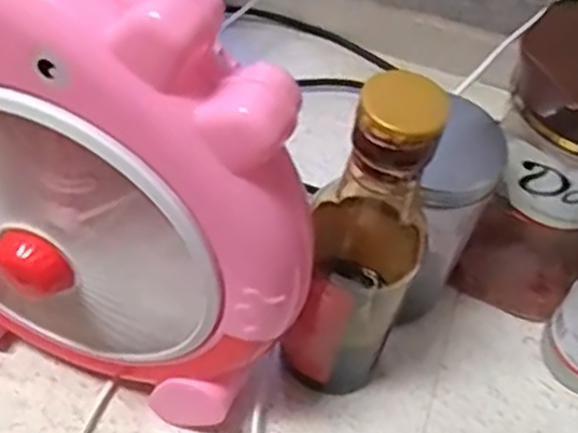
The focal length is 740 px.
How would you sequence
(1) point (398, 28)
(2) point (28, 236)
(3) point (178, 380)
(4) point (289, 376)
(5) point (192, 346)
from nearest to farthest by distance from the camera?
(2) point (28, 236)
(5) point (192, 346)
(3) point (178, 380)
(4) point (289, 376)
(1) point (398, 28)

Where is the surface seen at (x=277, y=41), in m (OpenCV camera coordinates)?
(-0.011, -0.172, 0.724)

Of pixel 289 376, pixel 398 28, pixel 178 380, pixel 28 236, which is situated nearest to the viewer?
pixel 28 236

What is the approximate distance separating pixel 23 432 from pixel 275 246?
23.7 centimetres

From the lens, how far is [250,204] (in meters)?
0.319

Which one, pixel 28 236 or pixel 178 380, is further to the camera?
pixel 178 380

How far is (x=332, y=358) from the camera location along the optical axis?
0.448 meters

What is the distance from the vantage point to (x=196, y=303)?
0.363m

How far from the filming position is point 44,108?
12.28 inches

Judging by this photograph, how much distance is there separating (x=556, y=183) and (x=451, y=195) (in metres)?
0.078

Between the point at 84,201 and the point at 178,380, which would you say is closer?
the point at 84,201

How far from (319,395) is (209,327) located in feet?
0.462

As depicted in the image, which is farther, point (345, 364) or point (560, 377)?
point (560, 377)

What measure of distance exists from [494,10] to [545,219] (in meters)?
0.262

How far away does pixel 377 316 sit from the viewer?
416 millimetres

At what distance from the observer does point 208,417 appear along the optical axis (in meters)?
0.437

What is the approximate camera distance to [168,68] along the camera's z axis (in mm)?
279

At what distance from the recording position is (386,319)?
16.78 inches

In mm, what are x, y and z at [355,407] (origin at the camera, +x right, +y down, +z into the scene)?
(44, 127, 489)

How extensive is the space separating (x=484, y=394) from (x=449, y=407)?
29 mm

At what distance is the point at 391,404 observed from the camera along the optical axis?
494 mm

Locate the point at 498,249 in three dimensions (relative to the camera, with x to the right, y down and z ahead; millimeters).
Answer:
(145, 23, 516)

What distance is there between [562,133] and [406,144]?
17.9cm
